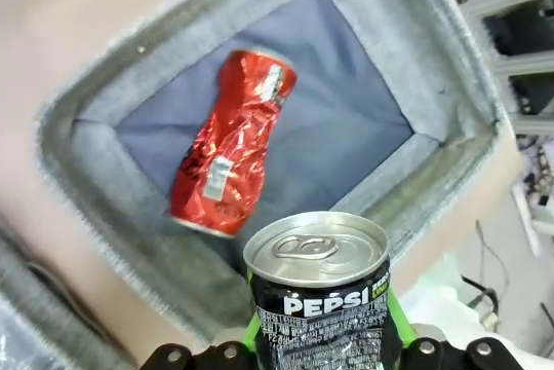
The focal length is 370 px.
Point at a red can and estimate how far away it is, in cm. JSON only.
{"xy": [229, 142], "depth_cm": 23.4}
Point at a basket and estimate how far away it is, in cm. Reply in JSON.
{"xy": [405, 27], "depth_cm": 29.2}
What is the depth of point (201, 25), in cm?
24.0
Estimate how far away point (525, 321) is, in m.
1.83
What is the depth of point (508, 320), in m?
1.75
